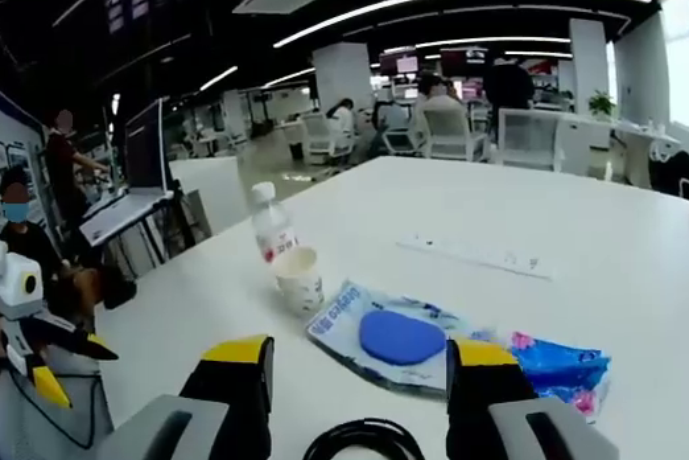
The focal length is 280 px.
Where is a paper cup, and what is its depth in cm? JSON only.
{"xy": [295, 266], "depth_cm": 39.3}
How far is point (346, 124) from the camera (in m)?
3.33
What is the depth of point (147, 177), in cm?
61.6
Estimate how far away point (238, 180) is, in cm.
203.6
